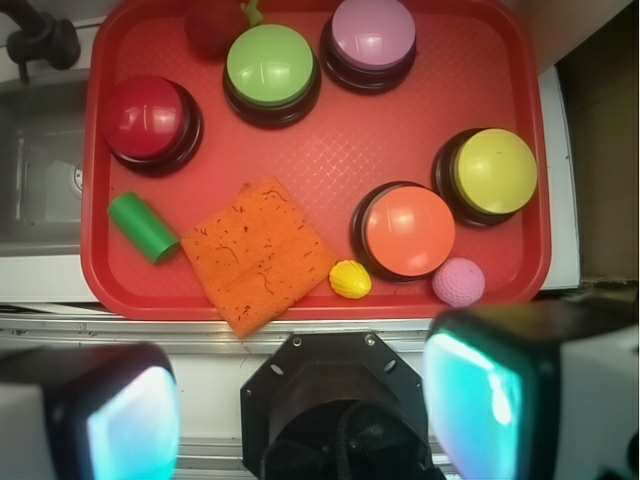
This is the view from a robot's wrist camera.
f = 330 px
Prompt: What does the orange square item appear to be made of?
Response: It appears to be made of soft fabric.

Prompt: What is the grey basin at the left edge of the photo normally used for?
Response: Washing things and draining water.

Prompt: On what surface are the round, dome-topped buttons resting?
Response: A red tray.

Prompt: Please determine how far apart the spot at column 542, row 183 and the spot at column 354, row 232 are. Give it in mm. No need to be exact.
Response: 177 mm

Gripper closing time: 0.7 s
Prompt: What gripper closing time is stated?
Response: 0.7 s.

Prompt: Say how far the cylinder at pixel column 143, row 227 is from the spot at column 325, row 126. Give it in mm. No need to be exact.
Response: 178 mm

